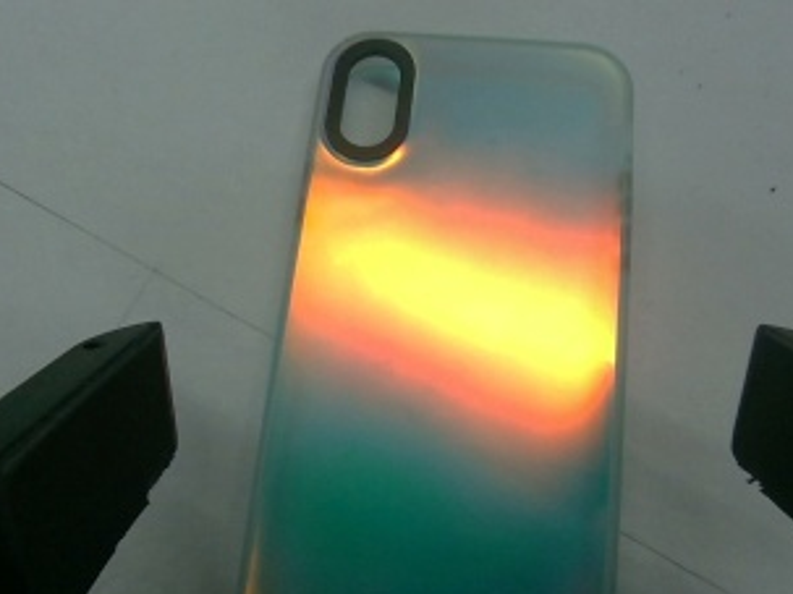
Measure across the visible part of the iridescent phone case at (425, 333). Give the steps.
Real span ≈ 7.7 cm
Opposite edges: (284, 328), (621, 341)
Apparent span = √((621 − 284)² + (341 − 328)²) = 337 px
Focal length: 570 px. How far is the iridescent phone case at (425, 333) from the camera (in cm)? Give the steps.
Depth = focal length × real span ÷ apparent span = 570 × 7.7 ÷ 337 = 13.0 cm
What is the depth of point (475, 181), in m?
0.14
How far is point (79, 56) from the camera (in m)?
0.15
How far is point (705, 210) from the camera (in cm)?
13.6
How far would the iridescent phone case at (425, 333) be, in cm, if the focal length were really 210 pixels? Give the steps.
Depth = focal length × real span ÷ apparent span = 210 × 7.7 ÷ 337 = 4.8 cm
